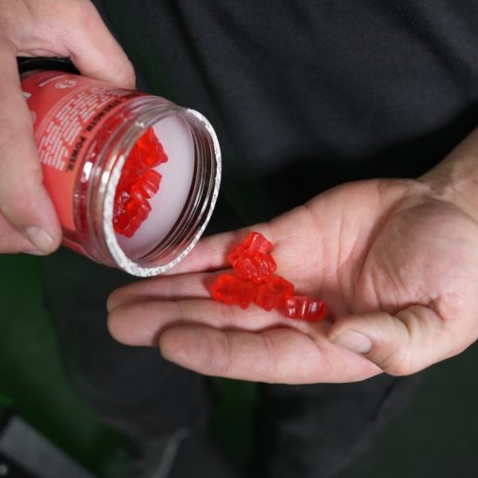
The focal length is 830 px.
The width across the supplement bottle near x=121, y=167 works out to 6.6 cm.
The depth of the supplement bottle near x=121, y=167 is 30.0 cm.
